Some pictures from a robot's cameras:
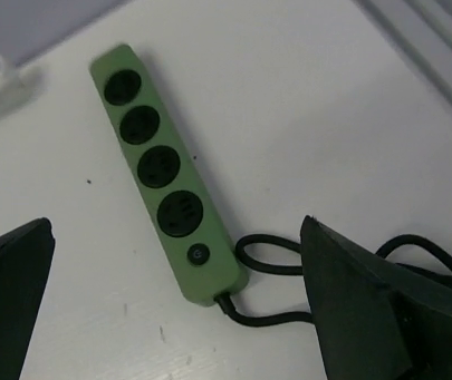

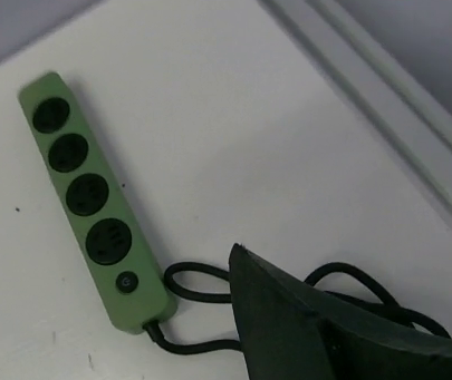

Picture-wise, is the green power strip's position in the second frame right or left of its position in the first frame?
Left.
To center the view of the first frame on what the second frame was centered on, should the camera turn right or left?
Right.
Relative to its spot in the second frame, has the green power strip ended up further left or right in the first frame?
Right.
